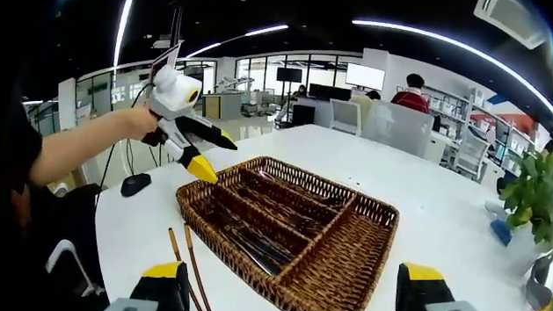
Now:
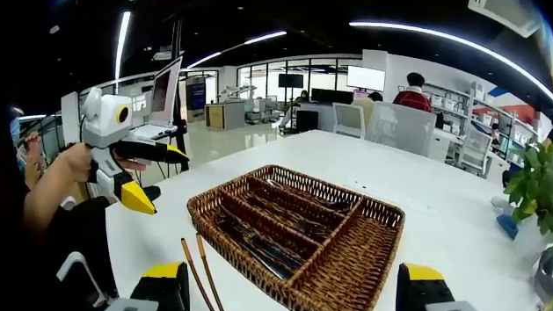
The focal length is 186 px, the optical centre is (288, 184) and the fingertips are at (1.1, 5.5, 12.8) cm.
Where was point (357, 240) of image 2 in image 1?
[349, 237]
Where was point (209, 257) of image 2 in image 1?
[195, 248]
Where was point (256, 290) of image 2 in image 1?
[243, 285]
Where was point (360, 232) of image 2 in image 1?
[353, 229]
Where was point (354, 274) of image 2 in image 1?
[345, 272]
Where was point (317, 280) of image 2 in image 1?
[307, 277]
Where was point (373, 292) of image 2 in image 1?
[364, 292]
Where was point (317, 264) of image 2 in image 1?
[307, 261]
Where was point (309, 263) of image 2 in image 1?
[298, 259]
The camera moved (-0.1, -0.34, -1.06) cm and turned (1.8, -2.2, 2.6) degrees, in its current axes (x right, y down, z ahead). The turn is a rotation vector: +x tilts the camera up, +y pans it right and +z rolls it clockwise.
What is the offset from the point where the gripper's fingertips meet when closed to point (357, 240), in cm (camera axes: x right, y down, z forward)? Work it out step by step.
Match in image 1: (349, 237)
Lens distortion: small
Corrected for the turn = (349, 237) rotated by (-1.8, 2.2, -2.6) degrees = (360, 241)
Parallax in x = 360 - 357 = 3 px, too small to triangulate
Depth by eye ≈ 30.6 cm
Right of the camera ≈ 12.2 cm
Down from the camera ≈ 9.9 cm
From the fingertips = (right, down, depth) - fingertips = (12.2, 9.9, 30.6) - (1.1, 5.5, 12.8) = (11.1, 4.4, 17.8) cm
Between the fingers? no
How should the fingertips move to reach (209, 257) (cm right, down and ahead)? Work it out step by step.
Match in image 1: (195, 248)
Lens distortion: too large to triangulate
Depth by eye ≈ 27.0 cm
Right of the camera ≈ -13.2 cm
Down from the camera ≈ 12.0 cm
From the fingertips = (right, down, depth) - fingertips = (-13.2, 12.0, 27.0) - (1.1, 5.5, 12.8) = (-14.3, 6.5, 14.2) cm
Between the fingers? no
